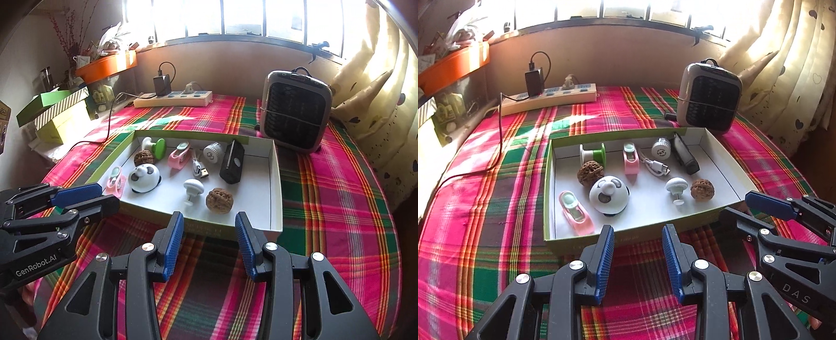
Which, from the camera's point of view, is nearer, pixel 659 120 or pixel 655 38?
pixel 659 120

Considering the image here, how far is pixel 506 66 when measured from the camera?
42.0 cm

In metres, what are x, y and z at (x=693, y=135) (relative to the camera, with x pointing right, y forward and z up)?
(0.107, 0.281, 0.057)

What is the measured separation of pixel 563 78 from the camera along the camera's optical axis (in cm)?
50.2

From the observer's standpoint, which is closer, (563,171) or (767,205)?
(767,205)

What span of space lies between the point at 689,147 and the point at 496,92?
24.17 inches

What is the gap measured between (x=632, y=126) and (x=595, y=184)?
17.2 centimetres

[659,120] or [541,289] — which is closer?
[541,289]

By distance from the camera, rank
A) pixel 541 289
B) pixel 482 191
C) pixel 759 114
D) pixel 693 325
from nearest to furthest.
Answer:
pixel 541 289, pixel 693 325, pixel 482 191, pixel 759 114

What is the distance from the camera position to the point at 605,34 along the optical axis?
43.6 cm

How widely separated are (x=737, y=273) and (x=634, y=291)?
10.9 centimetres

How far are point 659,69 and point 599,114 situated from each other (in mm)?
311

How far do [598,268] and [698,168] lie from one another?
0.649 feet

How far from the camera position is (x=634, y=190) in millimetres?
216

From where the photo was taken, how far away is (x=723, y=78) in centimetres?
25.5

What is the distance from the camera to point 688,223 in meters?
0.160

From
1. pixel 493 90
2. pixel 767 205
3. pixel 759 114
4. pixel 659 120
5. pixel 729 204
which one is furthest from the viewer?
pixel 759 114

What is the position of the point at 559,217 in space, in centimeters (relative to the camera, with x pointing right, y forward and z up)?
(-7.2, 18.0, -5.0)

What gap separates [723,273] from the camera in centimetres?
6.4

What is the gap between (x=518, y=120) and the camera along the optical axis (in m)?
0.343

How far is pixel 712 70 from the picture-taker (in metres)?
0.254

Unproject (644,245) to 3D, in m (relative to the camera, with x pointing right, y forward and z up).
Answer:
(0.017, 0.167, -0.073)

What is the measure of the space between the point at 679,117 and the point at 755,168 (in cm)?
17.4
